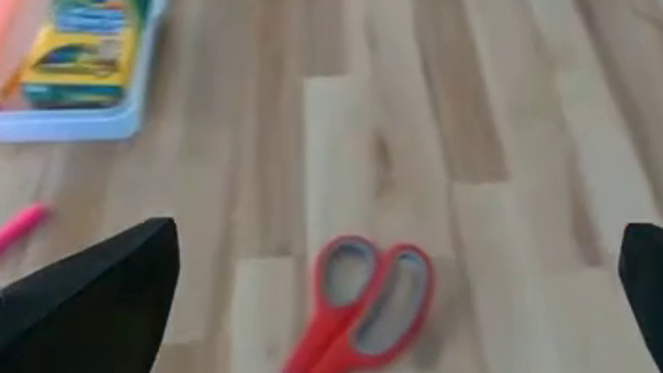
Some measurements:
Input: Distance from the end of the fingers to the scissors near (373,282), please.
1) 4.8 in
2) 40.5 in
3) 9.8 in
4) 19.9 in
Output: 3)
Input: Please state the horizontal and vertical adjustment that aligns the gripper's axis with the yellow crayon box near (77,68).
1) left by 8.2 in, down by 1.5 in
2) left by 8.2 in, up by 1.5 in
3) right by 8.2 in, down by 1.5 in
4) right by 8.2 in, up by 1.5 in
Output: 1)
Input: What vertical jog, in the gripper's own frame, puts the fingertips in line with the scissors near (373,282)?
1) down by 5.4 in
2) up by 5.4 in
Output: 1)
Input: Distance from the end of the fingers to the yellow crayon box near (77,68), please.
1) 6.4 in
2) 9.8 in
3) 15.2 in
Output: 3)
